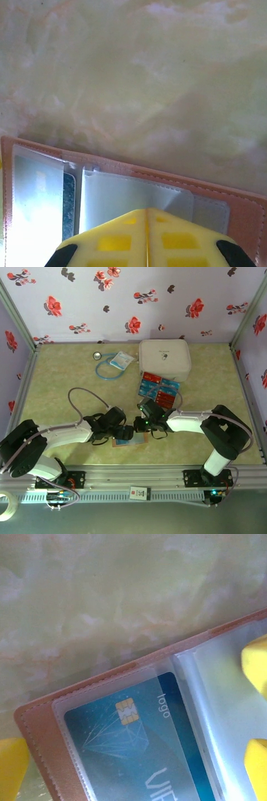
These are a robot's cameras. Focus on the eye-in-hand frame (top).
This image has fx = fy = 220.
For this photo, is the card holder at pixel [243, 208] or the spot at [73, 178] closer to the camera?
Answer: the card holder at pixel [243, 208]
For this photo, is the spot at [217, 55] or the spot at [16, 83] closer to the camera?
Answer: the spot at [217, 55]
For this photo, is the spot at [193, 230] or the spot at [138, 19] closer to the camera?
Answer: the spot at [193, 230]
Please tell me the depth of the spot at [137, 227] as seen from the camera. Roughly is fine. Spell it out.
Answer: seven centimetres
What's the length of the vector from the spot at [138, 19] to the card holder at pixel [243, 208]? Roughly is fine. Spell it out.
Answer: nine centimetres
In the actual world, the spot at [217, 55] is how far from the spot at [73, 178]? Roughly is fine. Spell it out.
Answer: nine centimetres
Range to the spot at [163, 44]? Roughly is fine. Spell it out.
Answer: nine centimetres
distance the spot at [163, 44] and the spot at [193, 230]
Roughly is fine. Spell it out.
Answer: seven centimetres
